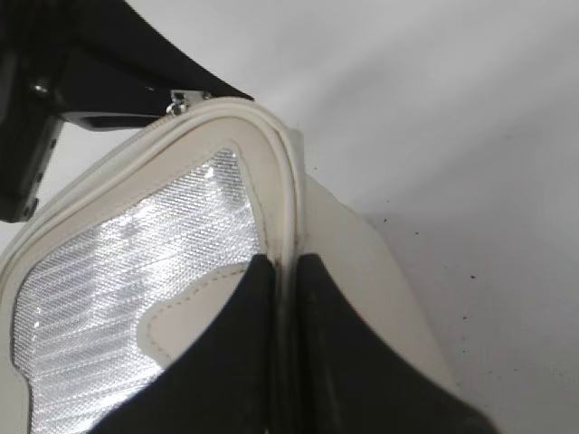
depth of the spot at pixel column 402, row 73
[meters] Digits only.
0.236

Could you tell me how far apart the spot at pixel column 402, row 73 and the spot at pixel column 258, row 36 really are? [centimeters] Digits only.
10.5

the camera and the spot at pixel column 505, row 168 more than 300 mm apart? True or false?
false

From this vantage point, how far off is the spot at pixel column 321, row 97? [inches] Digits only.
10.0

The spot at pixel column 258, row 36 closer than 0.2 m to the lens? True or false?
false

